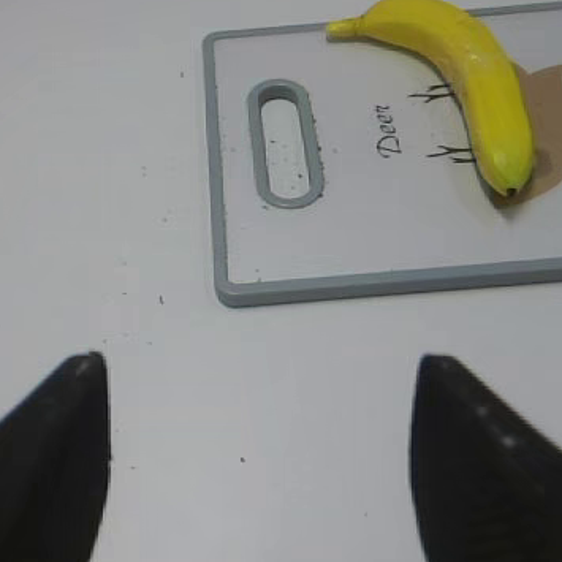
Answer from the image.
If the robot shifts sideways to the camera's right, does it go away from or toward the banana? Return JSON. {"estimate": "toward"}
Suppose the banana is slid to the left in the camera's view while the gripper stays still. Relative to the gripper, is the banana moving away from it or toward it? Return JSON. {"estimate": "toward it"}
